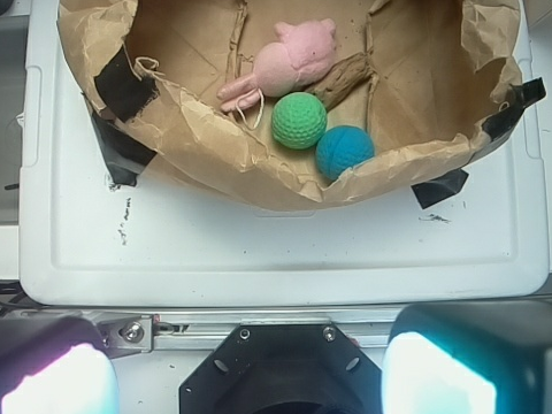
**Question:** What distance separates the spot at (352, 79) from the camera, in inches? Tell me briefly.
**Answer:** 11.2 inches or so.

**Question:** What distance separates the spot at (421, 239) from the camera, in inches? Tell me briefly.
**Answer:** 11.3 inches or so.

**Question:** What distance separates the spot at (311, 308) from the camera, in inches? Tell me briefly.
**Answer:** 11.0 inches or so.

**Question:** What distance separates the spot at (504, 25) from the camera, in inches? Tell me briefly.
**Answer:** 8.1 inches or so.

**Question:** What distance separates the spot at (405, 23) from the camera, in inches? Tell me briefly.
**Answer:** 11.8 inches or so.

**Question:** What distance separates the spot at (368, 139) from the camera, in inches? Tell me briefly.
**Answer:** 10.5 inches or so.

